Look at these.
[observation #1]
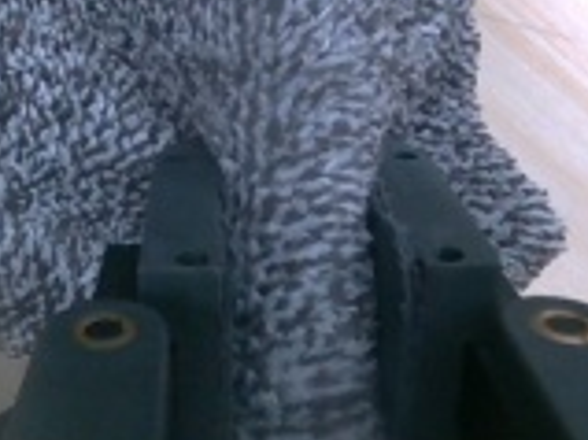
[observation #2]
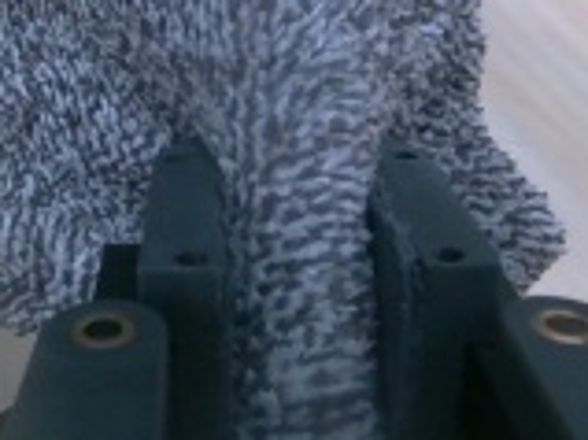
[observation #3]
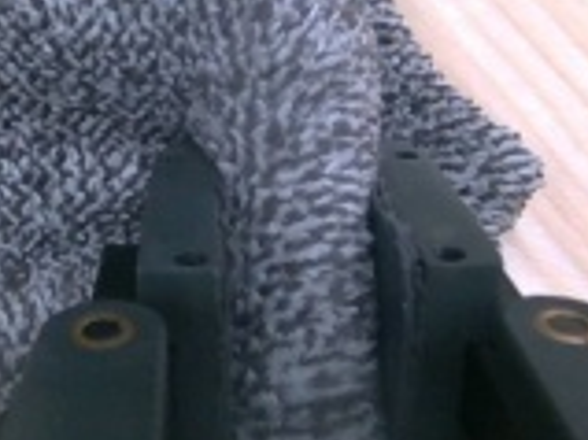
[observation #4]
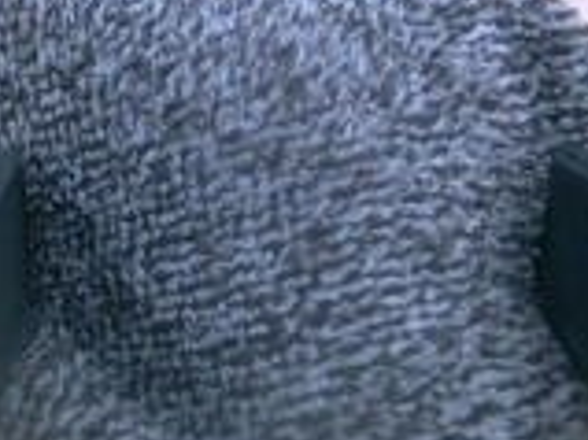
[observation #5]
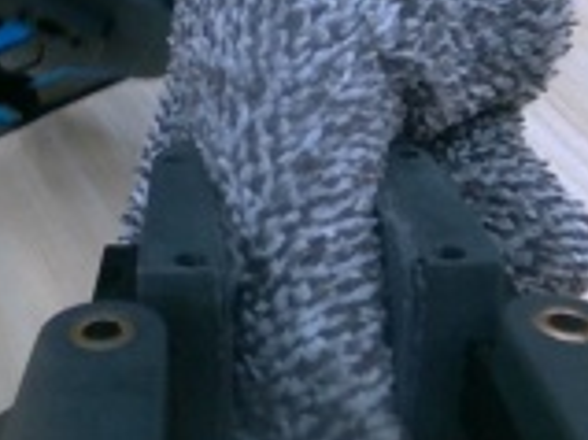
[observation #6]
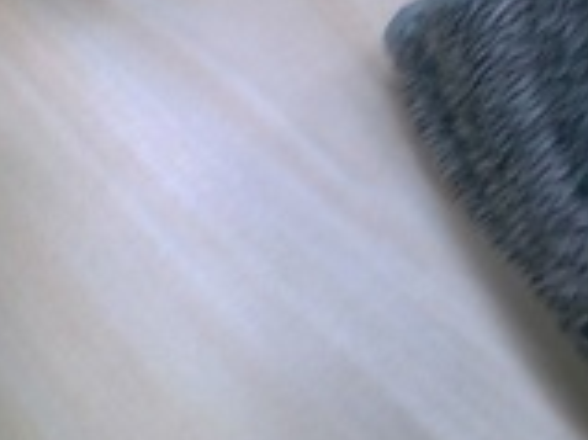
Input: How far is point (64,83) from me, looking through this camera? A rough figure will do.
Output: 208 millimeters.
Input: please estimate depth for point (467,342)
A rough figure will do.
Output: 175 millimeters.
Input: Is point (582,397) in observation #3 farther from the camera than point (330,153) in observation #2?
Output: No.
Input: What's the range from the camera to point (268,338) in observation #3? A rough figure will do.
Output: 79 millimeters.
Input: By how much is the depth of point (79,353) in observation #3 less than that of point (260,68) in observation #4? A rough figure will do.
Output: 24 millimeters.
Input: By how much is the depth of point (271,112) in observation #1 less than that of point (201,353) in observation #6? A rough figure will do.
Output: 81 millimeters.
